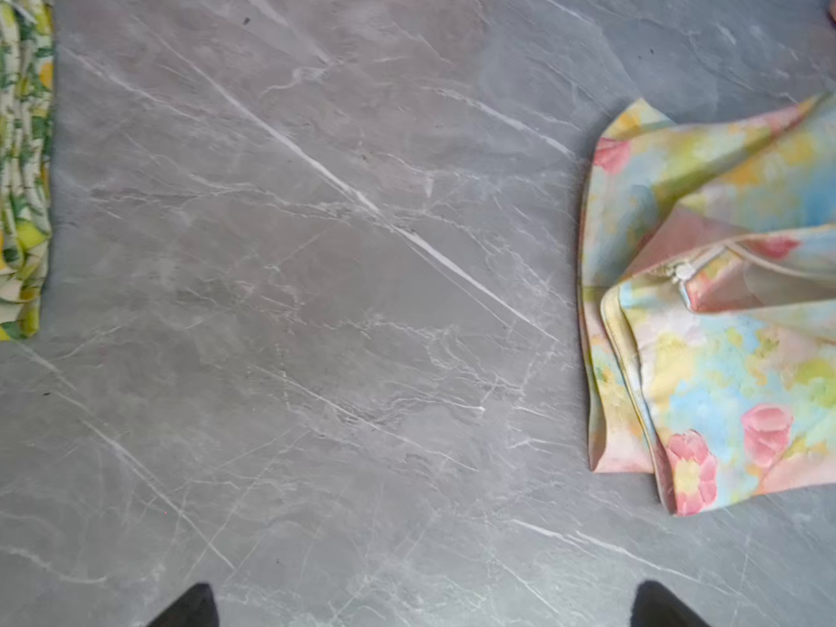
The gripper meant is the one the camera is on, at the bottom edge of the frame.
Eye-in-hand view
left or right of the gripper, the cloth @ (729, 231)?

Right

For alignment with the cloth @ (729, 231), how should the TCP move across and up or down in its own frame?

18.2 cm to the right, then 3.8 cm up

